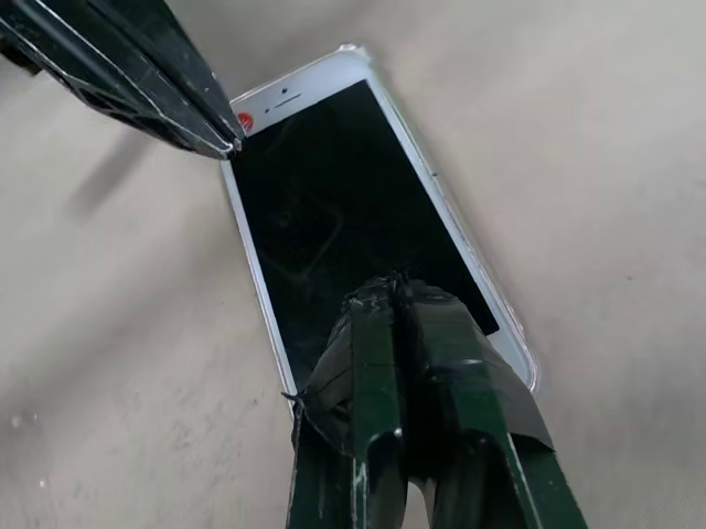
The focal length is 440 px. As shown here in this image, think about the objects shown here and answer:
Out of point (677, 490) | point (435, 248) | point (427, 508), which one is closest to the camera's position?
point (427, 508)

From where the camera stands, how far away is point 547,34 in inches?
5.36

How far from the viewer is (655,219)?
0.111 m

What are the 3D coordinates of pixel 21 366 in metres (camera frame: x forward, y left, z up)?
(0.153, 0.117, -0.037)

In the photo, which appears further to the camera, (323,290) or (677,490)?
(323,290)

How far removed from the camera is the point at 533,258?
116mm

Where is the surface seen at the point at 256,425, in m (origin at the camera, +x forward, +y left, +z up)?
(0.124, 0.026, -0.046)

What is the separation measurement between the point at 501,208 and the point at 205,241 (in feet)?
0.311

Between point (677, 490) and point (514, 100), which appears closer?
point (677, 490)

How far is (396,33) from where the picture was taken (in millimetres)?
150

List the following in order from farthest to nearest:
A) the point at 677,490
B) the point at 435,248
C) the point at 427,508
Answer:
the point at 435,248, the point at 677,490, the point at 427,508

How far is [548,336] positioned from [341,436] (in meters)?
0.073

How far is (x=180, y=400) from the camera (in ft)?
0.434

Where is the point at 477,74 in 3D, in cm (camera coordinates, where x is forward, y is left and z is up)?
(13.8, -4.2, 6.1)

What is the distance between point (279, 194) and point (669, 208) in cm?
10.9

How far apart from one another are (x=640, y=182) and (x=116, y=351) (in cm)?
16.7

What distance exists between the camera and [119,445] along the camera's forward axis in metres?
0.134

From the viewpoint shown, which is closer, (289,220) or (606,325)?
(606,325)

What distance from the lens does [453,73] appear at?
14.0 centimetres

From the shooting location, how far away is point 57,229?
0.171 meters

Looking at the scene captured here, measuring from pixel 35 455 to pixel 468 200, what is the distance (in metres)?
0.160

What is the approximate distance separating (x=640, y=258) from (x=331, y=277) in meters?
0.081

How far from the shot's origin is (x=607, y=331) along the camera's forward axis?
10.5 centimetres
